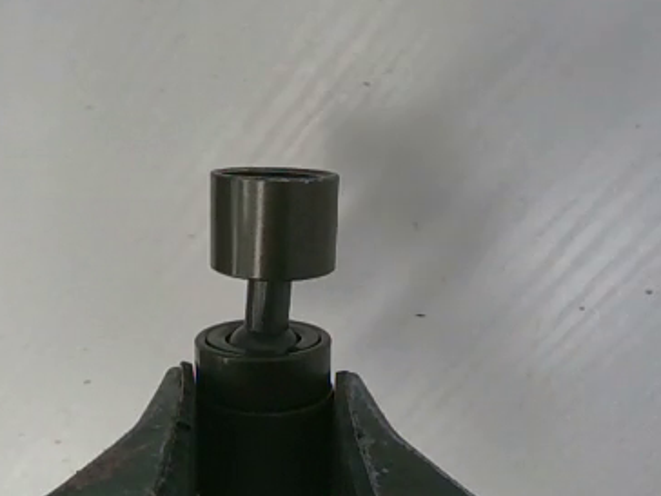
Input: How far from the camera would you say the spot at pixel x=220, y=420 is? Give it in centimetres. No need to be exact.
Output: 13 centimetres.
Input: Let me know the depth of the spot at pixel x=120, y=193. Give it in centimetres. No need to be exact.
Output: 19 centimetres.
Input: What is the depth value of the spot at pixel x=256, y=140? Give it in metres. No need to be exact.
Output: 0.18 metres.
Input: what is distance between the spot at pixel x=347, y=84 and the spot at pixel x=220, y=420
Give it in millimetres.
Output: 89 millimetres.
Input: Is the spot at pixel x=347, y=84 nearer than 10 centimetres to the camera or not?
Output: No.
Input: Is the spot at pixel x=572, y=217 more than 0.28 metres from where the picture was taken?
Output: No.
